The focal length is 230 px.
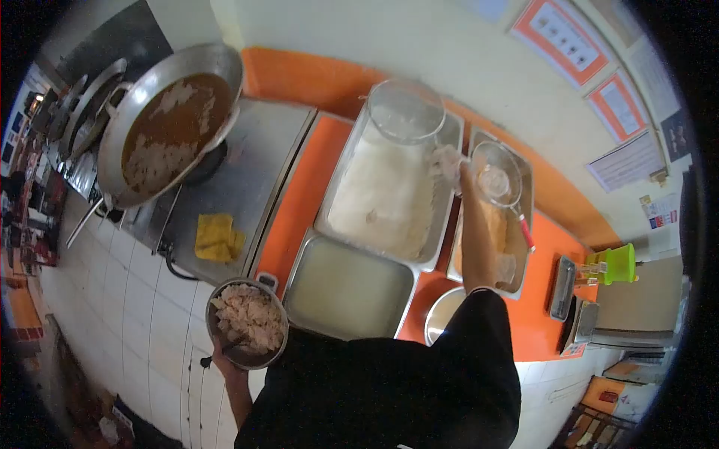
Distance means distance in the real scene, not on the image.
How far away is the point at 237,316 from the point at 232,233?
0.32m

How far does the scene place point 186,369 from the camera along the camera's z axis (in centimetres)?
118.6

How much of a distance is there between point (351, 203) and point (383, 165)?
16.4 cm

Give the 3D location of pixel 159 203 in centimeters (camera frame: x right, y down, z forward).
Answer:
(-63.7, -6.8, 59.3)

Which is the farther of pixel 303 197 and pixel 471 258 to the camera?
pixel 303 197

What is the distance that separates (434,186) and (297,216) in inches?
17.27

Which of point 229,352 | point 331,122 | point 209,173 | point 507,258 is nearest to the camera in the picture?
point 229,352

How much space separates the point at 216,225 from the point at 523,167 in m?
1.10

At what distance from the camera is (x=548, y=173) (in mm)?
646

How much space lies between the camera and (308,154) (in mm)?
728

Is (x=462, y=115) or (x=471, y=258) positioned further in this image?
(x=462, y=115)

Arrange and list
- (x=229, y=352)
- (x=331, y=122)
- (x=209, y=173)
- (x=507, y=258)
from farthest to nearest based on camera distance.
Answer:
1. (x=331, y=122)
2. (x=209, y=173)
3. (x=507, y=258)
4. (x=229, y=352)

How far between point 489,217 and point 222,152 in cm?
100.6

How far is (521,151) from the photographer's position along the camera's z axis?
0.66 metres

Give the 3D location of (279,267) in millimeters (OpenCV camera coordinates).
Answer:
(-193, 128, 644)

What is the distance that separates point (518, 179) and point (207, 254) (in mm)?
1055

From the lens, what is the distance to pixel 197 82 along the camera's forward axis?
0.51 meters

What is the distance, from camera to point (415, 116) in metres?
0.65

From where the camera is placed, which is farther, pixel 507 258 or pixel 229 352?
pixel 507 258

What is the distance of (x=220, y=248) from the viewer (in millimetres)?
612

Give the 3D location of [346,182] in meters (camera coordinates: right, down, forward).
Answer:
(0.001, -0.126, 0.704)

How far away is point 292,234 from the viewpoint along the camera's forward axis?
66.8 centimetres

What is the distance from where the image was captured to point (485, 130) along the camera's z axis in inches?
26.54
